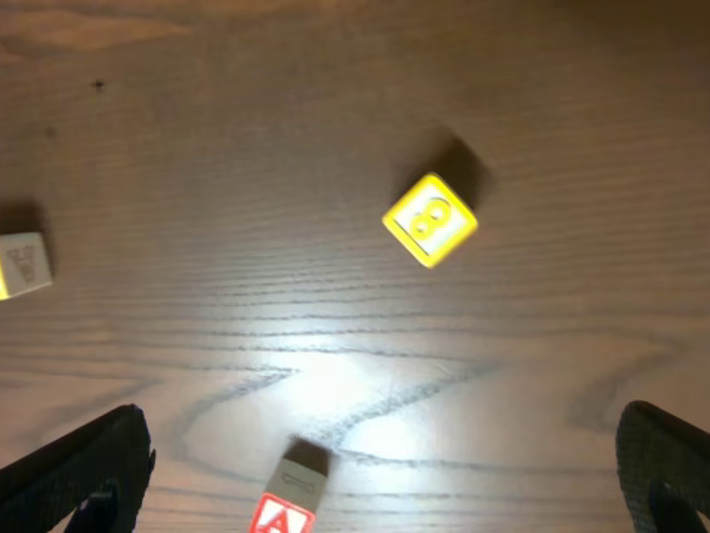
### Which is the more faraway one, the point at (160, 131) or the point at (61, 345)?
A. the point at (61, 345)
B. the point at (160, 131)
A. the point at (61, 345)

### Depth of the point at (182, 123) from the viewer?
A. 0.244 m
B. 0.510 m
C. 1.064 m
A. 0.244 m

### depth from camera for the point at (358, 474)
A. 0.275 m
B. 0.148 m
A. 0.275 m

